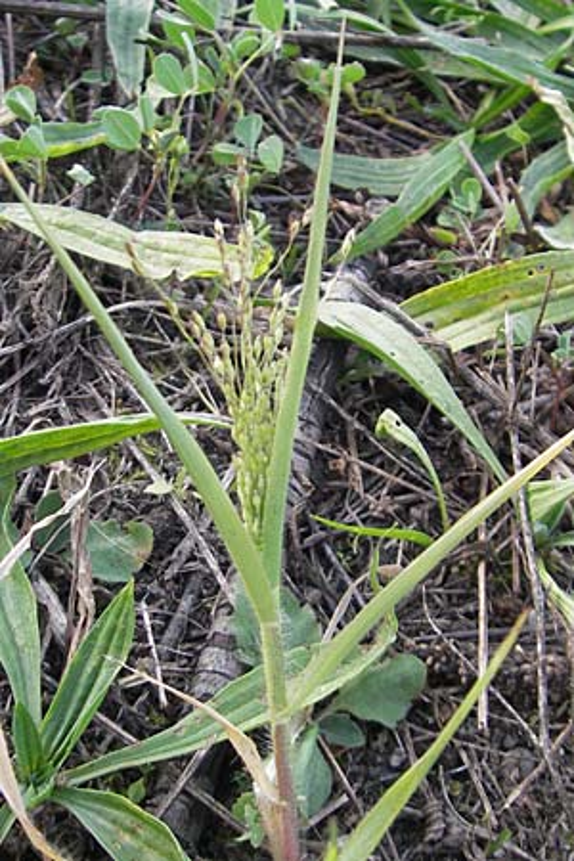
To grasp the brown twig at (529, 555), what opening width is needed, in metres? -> 0.002
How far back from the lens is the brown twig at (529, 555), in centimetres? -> 51.5
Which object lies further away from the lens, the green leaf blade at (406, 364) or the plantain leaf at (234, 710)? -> green leaf blade
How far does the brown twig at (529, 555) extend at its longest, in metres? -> 0.115
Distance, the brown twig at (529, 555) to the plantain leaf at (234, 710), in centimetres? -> 9.2
